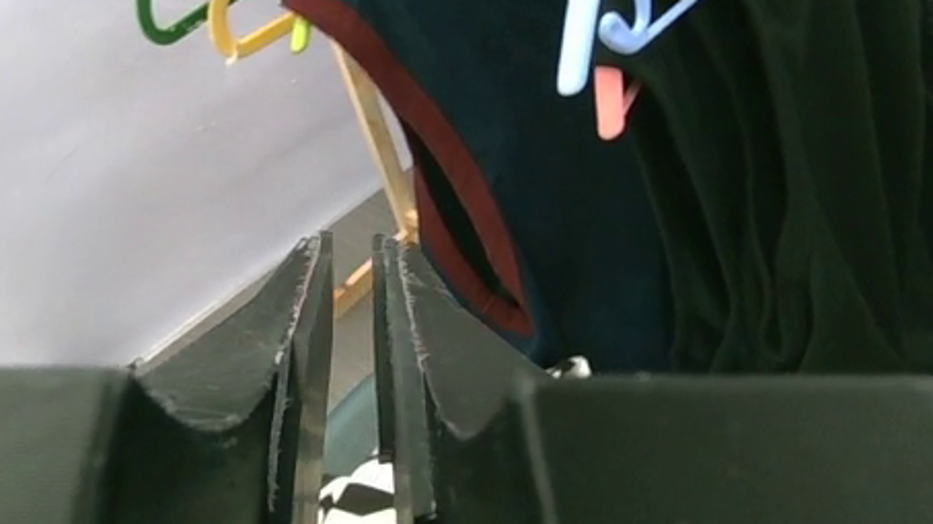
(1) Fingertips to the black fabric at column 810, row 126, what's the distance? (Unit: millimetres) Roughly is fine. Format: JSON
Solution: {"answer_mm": 321}
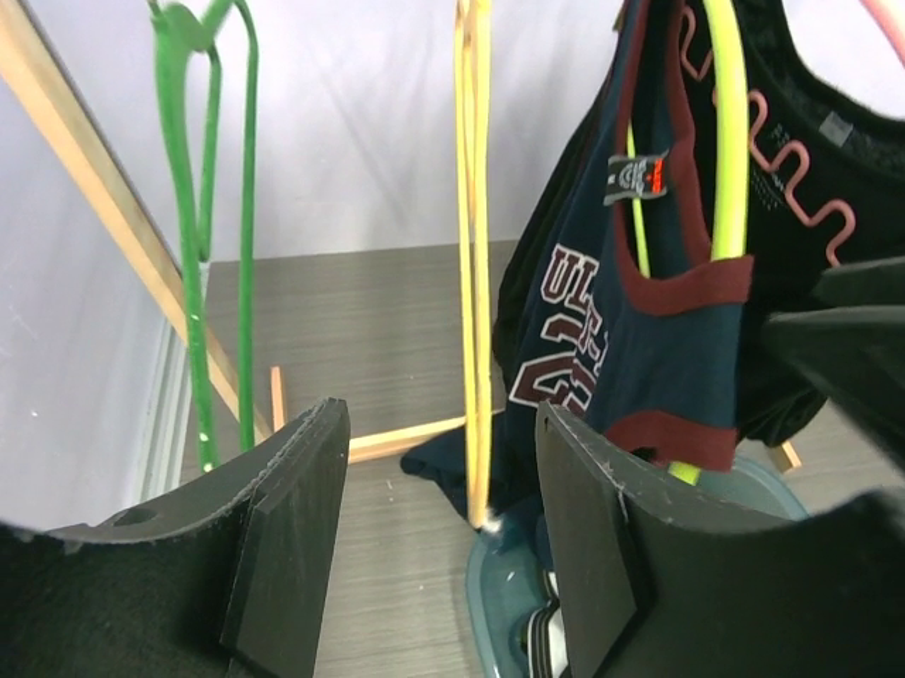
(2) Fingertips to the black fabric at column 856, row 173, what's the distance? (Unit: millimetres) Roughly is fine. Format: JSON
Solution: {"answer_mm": 313}
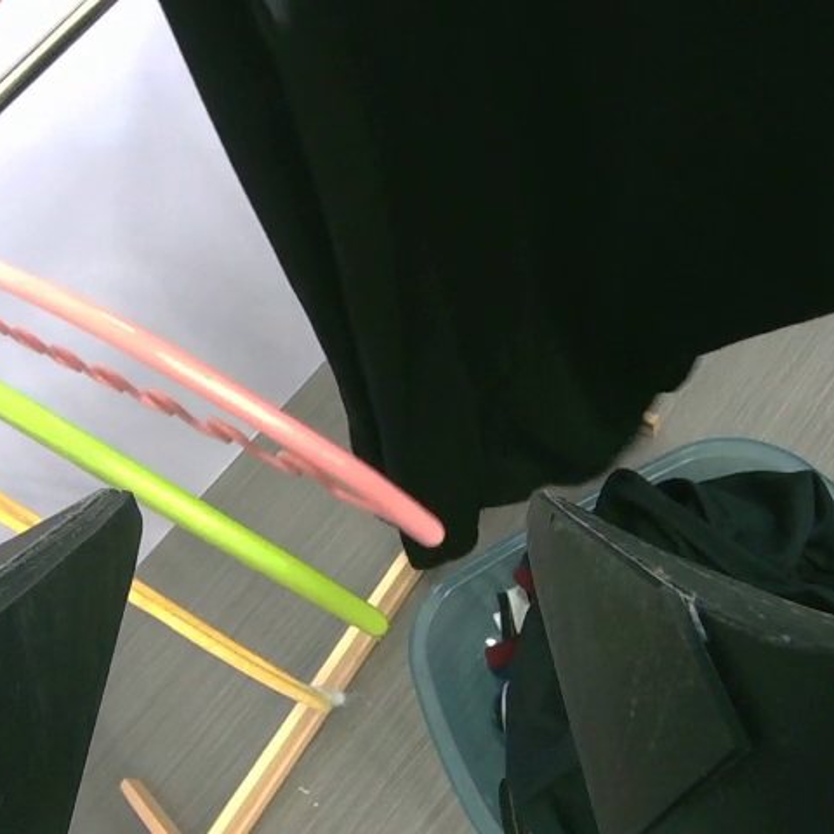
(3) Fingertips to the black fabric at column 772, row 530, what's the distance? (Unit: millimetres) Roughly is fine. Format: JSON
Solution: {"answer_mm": 399}
